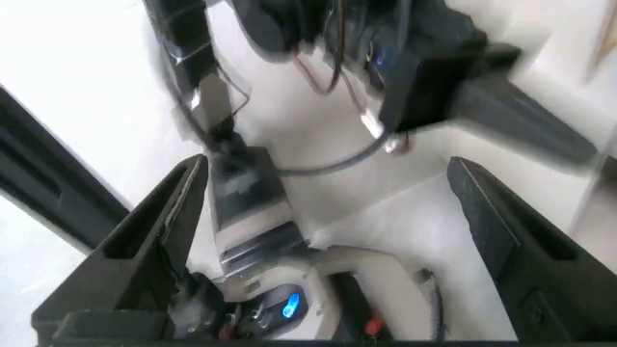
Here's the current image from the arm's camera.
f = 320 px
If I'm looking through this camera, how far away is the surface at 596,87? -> 49 centimetres
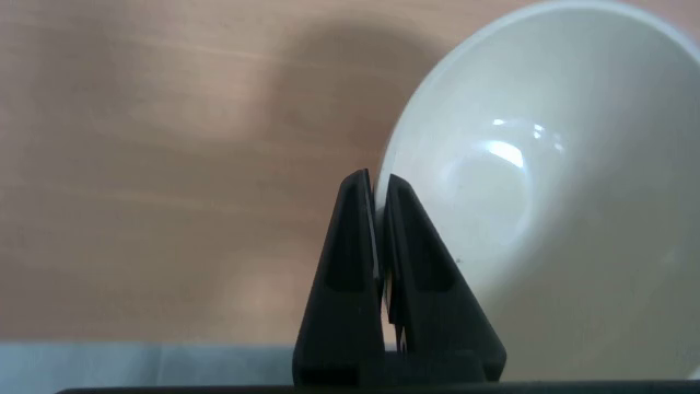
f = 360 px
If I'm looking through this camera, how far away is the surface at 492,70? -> 14 centimetres
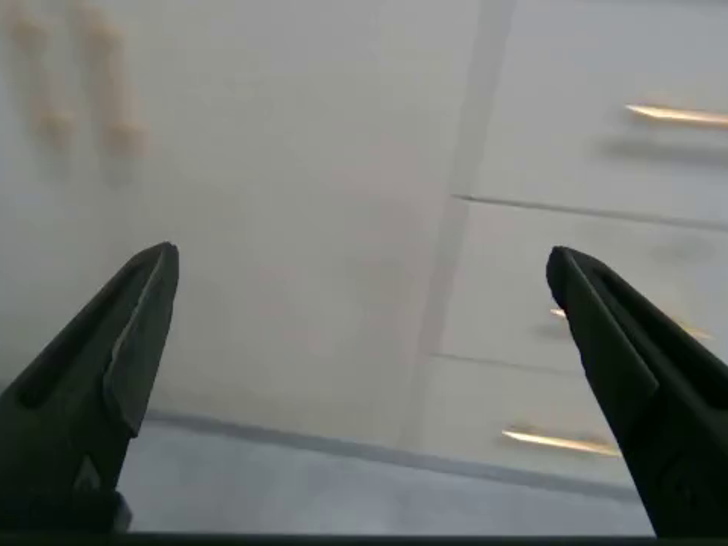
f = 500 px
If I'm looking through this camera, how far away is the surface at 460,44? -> 45 centimetres
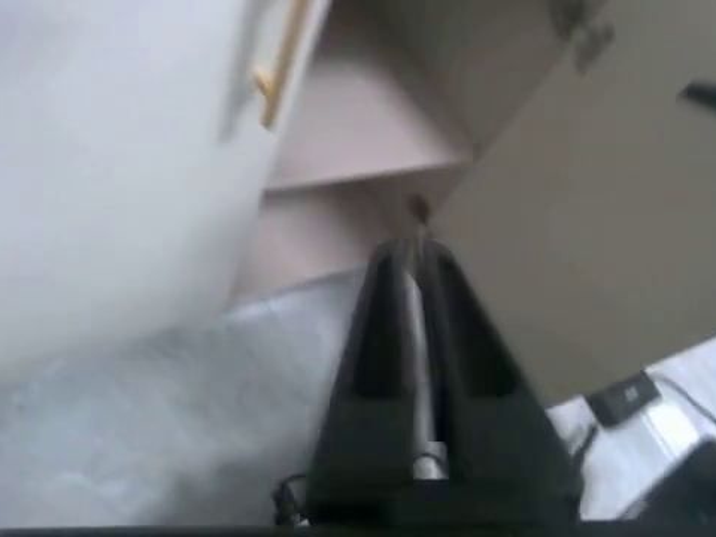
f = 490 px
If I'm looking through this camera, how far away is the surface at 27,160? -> 36 centimetres
